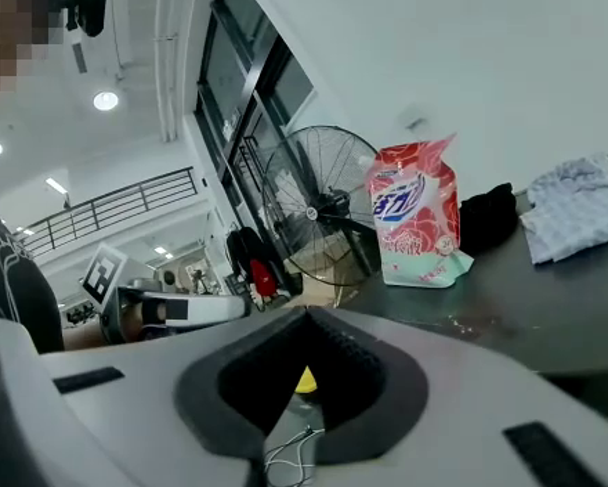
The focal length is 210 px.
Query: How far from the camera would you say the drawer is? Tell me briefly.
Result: I'd need a view that shows the drawer, and this one doesn't.
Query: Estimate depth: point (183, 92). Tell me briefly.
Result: The camera is 335 cm from point (183, 92).
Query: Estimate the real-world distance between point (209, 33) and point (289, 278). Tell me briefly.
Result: Straight line: 446 cm.
